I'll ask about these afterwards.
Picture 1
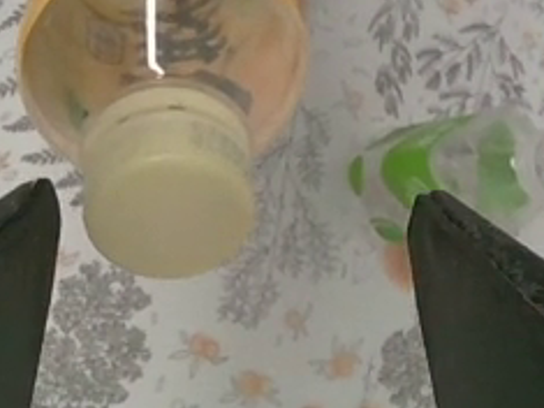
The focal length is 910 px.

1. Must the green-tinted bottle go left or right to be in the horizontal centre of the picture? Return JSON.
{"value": "left"}
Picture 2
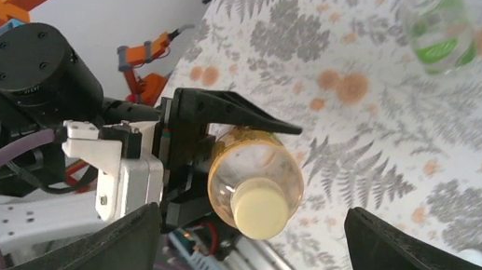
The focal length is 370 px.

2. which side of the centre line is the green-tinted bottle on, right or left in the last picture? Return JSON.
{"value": "right"}
